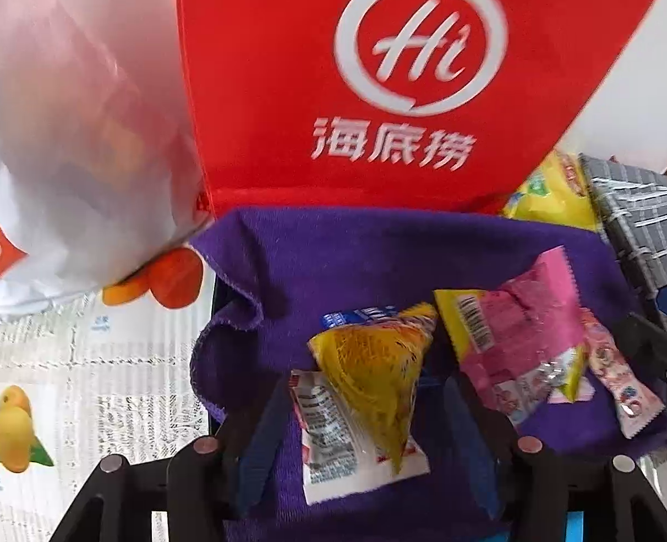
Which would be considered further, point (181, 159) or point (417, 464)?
point (181, 159)

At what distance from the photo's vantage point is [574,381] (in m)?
0.164

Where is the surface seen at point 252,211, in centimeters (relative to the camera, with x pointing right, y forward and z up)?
(-5.2, 21.0, 3.8)

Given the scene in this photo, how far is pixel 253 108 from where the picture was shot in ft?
0.511

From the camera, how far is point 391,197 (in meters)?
0.220

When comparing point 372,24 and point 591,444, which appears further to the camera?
point 591,444

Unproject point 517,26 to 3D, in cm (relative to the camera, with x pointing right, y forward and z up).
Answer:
(8.4, 11.3, 12.2)

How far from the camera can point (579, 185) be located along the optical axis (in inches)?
10.98

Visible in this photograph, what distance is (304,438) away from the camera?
15.4 centimetres

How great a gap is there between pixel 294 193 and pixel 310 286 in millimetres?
61

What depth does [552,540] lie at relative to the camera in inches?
1.46

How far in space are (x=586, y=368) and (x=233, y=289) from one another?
26.1cm

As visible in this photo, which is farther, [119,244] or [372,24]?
[119,244]

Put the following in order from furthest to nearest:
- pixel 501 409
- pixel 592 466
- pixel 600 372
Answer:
1. pixel 600 372
2. pixel 501 409
3. pixel 592 466

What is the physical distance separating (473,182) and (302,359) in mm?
160

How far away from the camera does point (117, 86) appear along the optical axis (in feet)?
0.479

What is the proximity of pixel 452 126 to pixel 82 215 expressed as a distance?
0.212 metres

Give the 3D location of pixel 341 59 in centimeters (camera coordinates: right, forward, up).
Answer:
(0.1, 13.6, 9.9)

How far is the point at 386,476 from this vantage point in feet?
0.487

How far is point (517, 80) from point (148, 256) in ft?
0.840

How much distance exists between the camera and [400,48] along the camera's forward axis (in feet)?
0.431

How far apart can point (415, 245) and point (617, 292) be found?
195 millimetres

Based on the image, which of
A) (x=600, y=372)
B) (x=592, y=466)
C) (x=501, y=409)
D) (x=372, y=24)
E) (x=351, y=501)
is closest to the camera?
(x=592, y=466)
